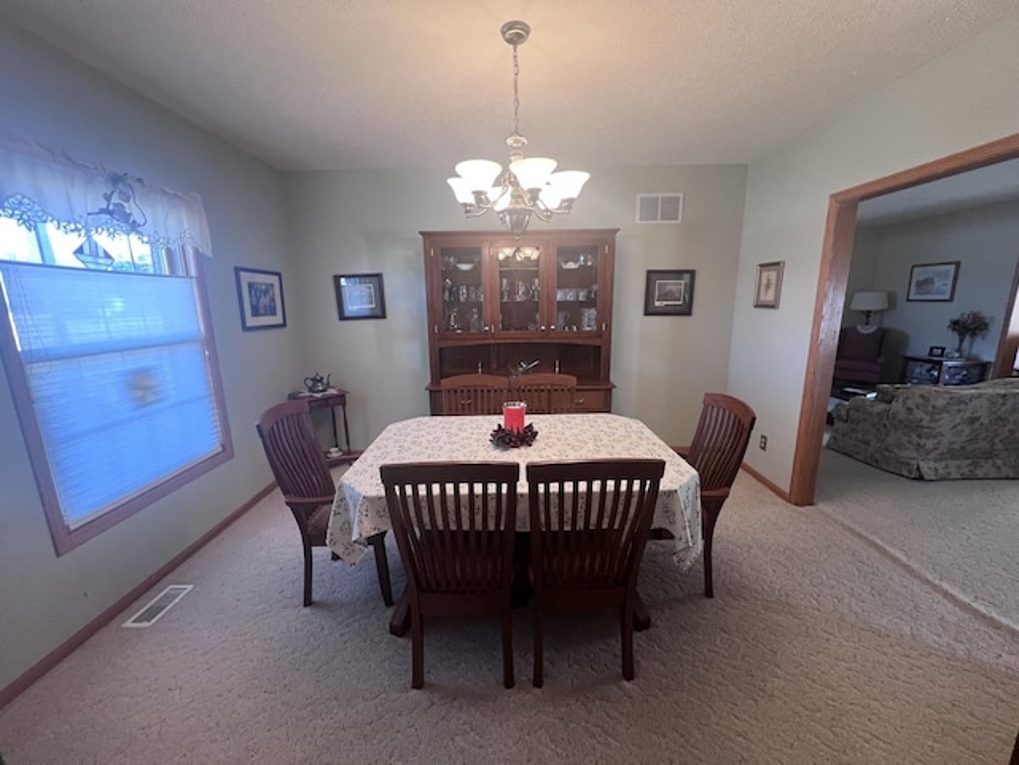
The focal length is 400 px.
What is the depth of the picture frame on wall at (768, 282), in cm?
309.8
